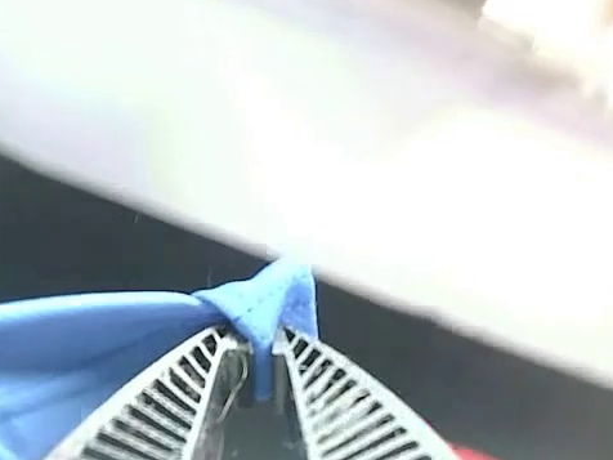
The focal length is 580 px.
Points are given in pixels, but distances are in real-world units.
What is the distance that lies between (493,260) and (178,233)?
11.26 inches

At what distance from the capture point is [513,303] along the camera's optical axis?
1.823 ft

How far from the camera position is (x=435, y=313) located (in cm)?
56.7

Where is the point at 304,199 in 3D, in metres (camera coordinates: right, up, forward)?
(-0.002, 0.028, 0.523)

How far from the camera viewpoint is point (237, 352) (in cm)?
12.3

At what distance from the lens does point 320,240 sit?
54.6 cm

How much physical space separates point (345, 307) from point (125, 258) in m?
0.202

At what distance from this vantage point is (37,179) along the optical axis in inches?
20.82

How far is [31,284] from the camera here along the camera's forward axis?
453mm

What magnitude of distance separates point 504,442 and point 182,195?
35.3 cm

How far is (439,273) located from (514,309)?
7.8 centimetres

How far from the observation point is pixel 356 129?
480mm

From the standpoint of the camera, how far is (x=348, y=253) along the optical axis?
21.73 inches

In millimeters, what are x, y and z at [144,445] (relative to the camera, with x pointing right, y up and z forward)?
(-25, -34, 91)

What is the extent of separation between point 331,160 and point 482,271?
175 millimetres

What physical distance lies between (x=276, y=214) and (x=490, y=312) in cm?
22.9

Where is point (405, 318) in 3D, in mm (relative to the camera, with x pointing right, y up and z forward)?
(92, -83, 550)

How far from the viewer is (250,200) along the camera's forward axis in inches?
21.07
